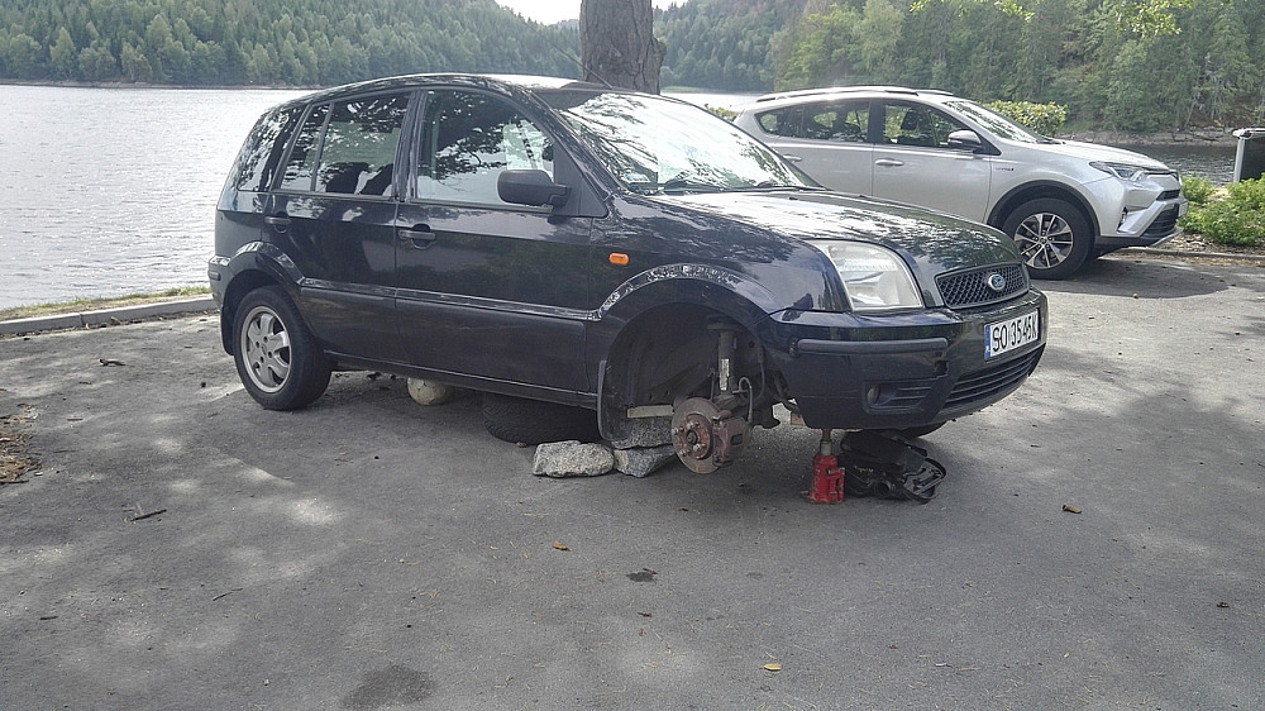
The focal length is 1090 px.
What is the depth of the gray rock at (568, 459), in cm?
509.0
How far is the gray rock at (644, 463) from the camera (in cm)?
507.4
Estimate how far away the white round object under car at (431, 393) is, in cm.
617.2
